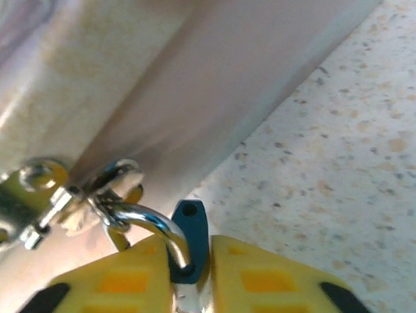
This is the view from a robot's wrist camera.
Which way and how far, on each of its three axes, should the hand travel to reach the metal hasp near <8, 209>?
3.7 cm left; 3.3 cm up; 2.1 cm back
Distance, please: fingertips to the key near <189, 222>.
roughly 1.2 cm
